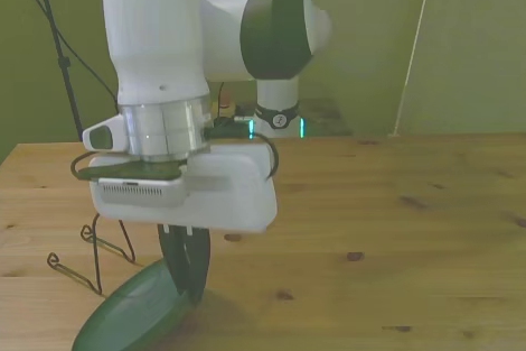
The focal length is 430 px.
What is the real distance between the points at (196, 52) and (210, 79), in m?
0.078
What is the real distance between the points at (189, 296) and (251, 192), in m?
0.150
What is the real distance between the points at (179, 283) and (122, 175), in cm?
12.8
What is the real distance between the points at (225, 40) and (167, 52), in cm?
7.6
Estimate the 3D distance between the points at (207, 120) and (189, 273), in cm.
16.0
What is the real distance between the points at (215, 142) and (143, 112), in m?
0.070
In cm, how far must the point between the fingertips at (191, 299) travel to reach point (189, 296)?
1.7
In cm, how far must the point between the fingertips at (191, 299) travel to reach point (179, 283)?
2.9
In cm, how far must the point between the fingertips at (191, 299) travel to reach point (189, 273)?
4.3
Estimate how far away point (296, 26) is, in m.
0.394
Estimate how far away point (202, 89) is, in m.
0.389
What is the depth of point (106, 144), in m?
0.418
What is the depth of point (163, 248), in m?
0.454
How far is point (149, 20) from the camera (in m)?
0.352
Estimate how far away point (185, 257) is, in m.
0.444
